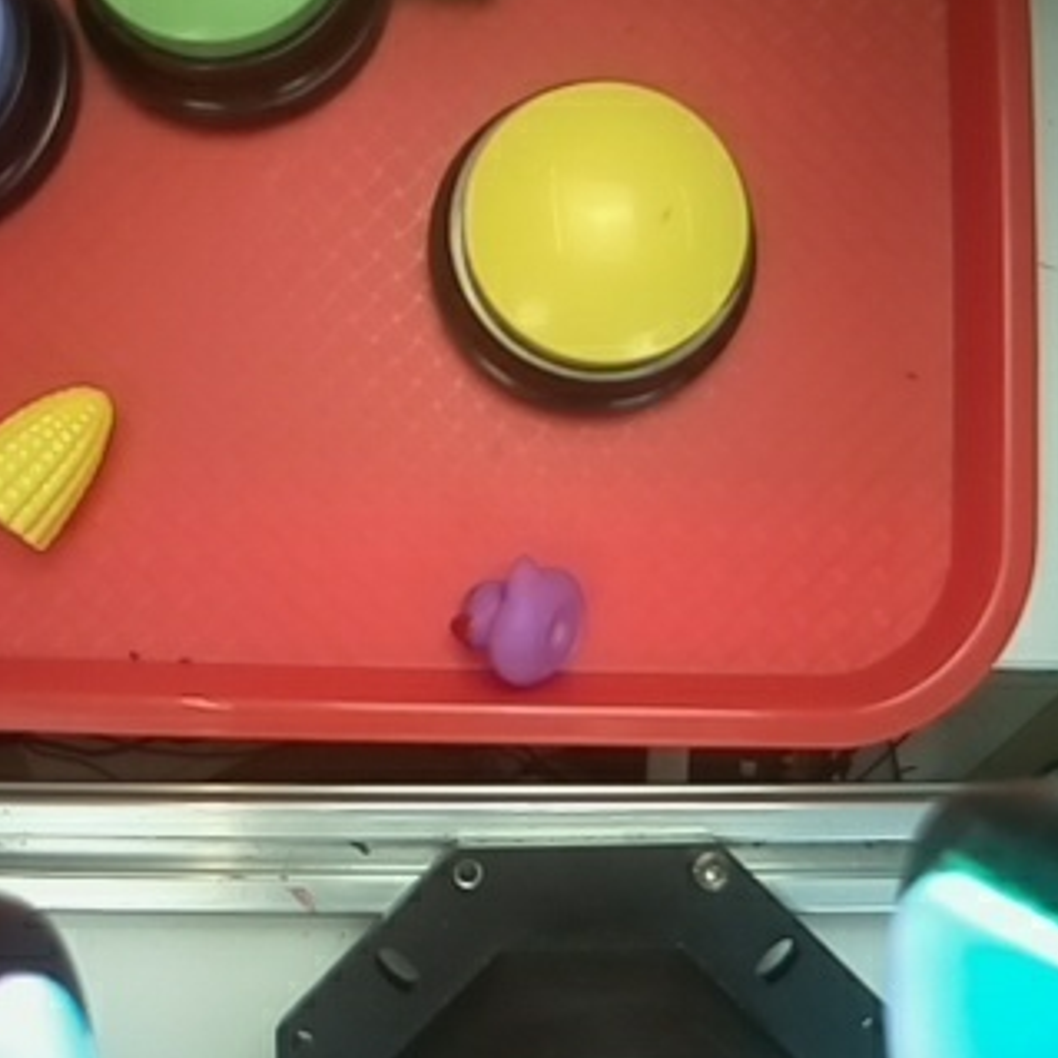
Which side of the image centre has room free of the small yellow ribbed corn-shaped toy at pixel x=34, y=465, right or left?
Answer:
Right
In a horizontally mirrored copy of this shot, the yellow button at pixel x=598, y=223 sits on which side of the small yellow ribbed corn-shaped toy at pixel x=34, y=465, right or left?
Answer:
Left
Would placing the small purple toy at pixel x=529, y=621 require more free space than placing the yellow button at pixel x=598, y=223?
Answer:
No
